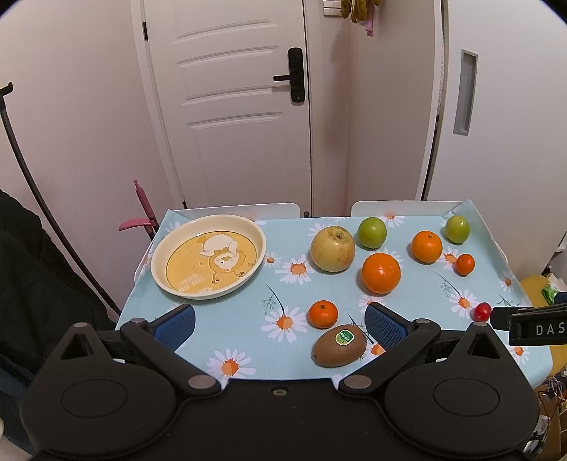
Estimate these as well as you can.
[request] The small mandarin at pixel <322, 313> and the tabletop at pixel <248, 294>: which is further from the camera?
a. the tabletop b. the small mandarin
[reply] a.
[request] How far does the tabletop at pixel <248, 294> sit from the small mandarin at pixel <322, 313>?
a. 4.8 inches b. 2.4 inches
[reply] a.
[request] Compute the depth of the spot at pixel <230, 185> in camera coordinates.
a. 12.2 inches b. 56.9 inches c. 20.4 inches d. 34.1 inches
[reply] b.
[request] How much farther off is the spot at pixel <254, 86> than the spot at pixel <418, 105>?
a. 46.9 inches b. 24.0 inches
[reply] b.
